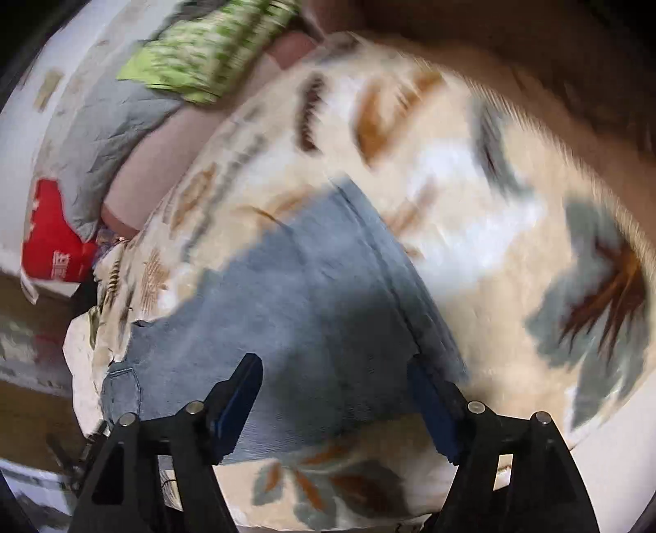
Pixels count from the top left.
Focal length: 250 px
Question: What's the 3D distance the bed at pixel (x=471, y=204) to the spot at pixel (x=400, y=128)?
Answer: 0.107 m

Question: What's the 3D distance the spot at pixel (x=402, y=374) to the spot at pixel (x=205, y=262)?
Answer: 0.261 m

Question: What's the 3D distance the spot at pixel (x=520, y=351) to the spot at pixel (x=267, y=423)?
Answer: 0.180 m

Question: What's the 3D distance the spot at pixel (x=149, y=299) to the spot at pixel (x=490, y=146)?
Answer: 0.526 m

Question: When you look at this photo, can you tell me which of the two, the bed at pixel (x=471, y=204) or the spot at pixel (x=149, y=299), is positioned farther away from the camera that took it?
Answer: the spot at pixel (x=149, y=299)

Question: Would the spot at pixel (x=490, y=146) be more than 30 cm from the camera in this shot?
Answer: nope

